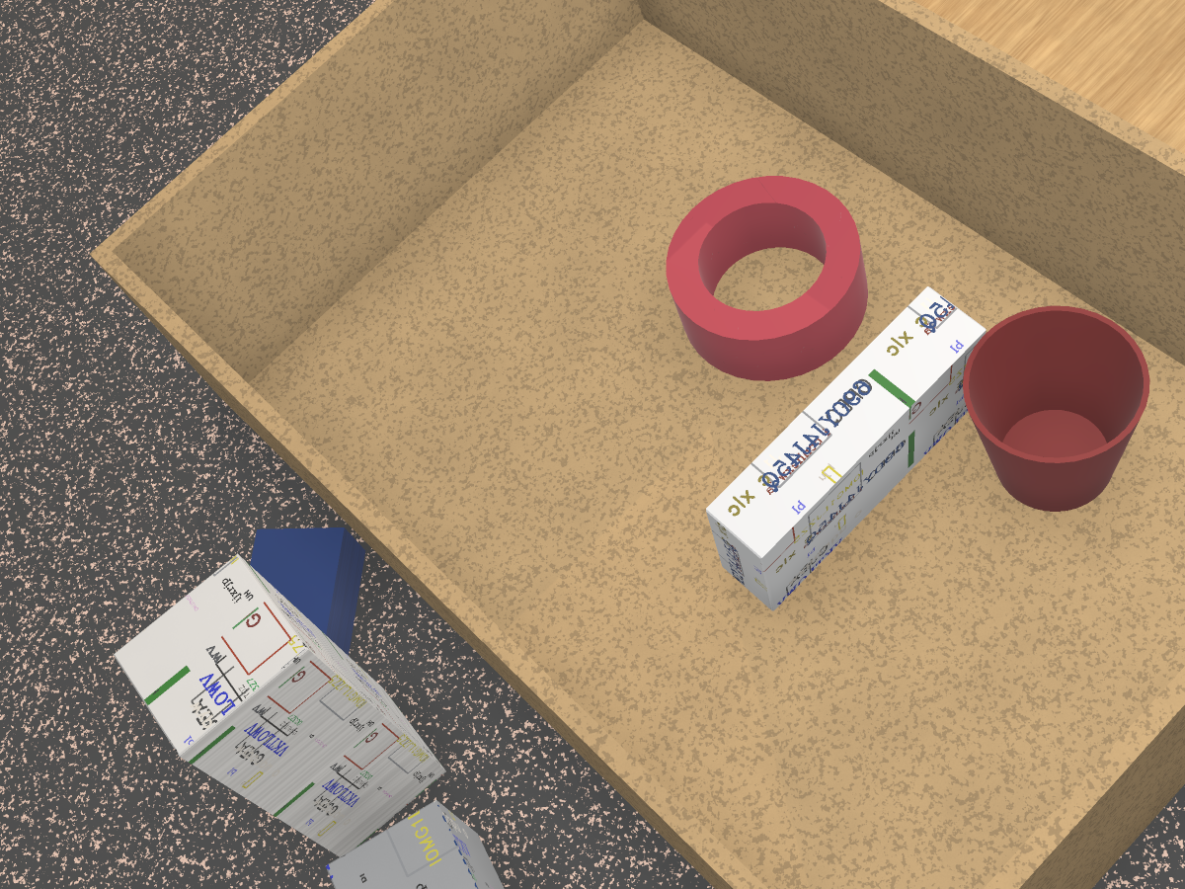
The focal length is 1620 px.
Query: please estimate depth for the point at [545, 338]
Report lengths in inches. A rough figure will do.
Result: approx. 40 inches
Query: Tell me how far it is between the point at [1077, 660] and the cup at [1056, 402]. Report lengths in inches. A rough figure will do.
Result: approx. 6 inches
Query: From the camera's point of view, is the box at [277, 710] or the cup at [1056, 402] farther away?
Result: the cup
